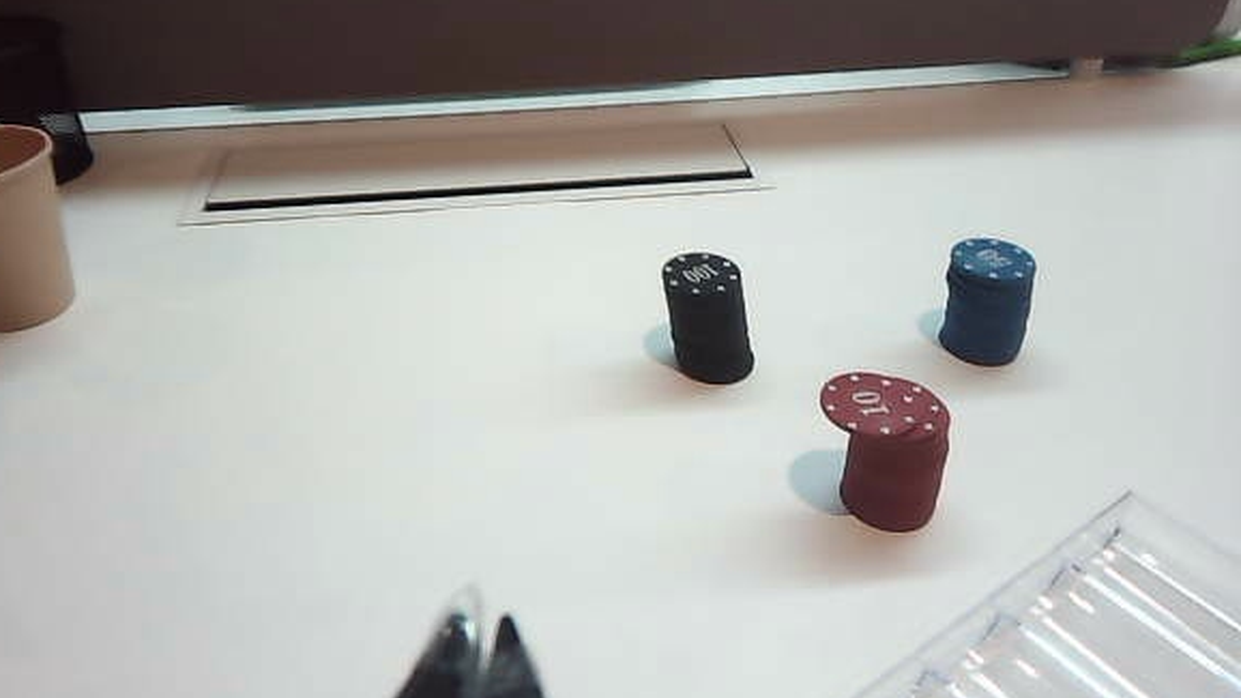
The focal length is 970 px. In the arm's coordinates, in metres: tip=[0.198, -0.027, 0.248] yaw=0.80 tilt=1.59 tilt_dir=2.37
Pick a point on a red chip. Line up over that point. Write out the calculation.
Red chip: at (866, 402)
Going straight down, the gripper lands: below the image
Error right in the image ≈ 0.117 m
Error up in the image ≈ 0.259 m
Image right, in the arm's axes = (cos(yaw), sin(yaw)) = (cos(0.80), sin(0.80)) = (0.697, 0.717)
Image up, in the arm's axes = (-sin(yaw), cos(yaw)) = (-0.717, 0.697)
Move = error right · image right + error up · image up = 0.117 · (0.697, 0.717) + 0.259 · (-0.717, 0.697) = (-0.104, 0.264) m
Target = tip + move = (0.198, -0.027) + (-0.104, 0.264) = (0.094, 0.237) m
Distance to move = √((-0.104)² + 0.264²) = 0.284 m
Lined up already (within 0.02 m)? 0.284 ≥ 0.02, so no
